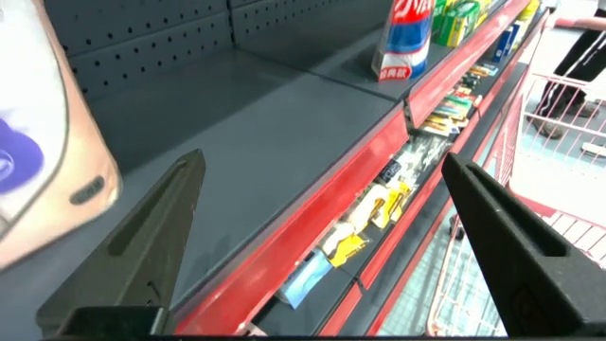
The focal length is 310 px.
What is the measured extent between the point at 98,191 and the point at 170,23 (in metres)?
0.311

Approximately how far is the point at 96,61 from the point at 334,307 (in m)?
0.585

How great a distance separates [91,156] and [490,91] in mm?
1410

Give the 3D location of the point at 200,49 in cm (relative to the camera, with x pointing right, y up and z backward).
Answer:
(-16.6, 20.5, -50.4)

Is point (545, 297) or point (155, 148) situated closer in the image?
point (545, 297)

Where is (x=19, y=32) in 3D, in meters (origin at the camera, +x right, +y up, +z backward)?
(-0.158, 0.080, -0.173)

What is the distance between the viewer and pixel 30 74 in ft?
0.606

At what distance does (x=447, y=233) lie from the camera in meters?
1.380

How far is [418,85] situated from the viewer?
39.9cm

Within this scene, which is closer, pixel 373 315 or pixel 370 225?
pixel 370 225

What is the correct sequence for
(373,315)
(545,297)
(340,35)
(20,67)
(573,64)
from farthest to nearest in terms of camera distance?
(573,64) > (373,315) > (340,35) > (20,67) > (545,297)

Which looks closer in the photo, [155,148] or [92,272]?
[92,272]

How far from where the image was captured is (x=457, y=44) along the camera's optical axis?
505 millimetres

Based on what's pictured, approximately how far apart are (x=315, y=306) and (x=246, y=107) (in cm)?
43.8

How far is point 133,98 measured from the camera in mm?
418

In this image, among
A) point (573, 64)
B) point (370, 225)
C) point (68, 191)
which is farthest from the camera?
point (573, 64)

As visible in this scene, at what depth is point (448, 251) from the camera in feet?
4.111

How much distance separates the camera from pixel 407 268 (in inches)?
44.55

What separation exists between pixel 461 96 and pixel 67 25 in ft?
4.051

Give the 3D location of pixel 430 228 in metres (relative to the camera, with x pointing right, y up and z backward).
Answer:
(0.523, -0.218, -1.268)

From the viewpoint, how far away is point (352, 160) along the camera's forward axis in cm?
31.3

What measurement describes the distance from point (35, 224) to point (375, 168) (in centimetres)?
30.4

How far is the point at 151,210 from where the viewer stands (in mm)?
94
